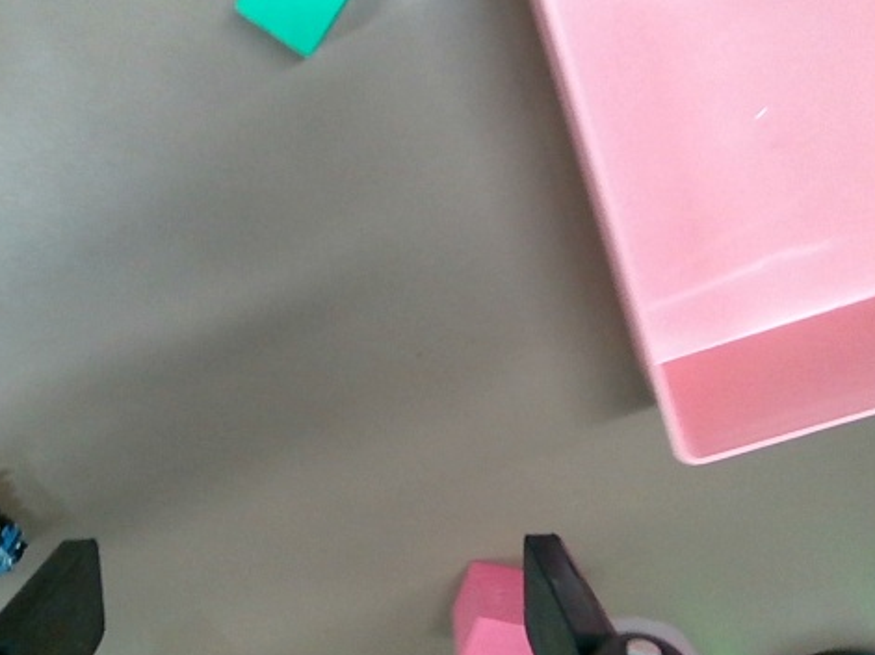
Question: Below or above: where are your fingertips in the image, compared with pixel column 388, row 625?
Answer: above

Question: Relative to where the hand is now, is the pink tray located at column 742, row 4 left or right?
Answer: right

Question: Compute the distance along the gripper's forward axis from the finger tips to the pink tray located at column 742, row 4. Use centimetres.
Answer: 27.1

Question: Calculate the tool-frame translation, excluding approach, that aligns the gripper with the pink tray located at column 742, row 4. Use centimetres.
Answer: 23.4 right, 19.2 up

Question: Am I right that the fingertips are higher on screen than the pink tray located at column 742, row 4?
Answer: no

